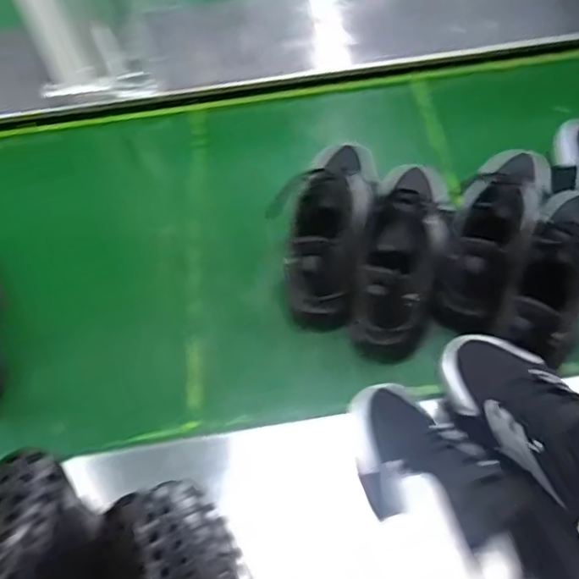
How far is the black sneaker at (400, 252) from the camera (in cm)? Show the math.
Edges: (422, 165), (377, 361)
Actual size across the line of sight ≈ 22.8 cm
Size in pixels = √((422 − 377)² + (361 − 165)²) = 201 px
Focal length ≈ 600 px
Distance = focal length × actual size / size in pixels = 600 × 22.8 / 201 = 68.1 cm
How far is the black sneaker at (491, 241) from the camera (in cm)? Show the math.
Edges: (522, 149), (451, 329)
Actual size across the line of sight ≈ 21.3 cm
Size in pixels = √((522 − 451)² + (329 − 149)²) = 193 px
Distance = focal length × actual size / size in pixels = 600 × 21.3 / 193 = 66.2 cm
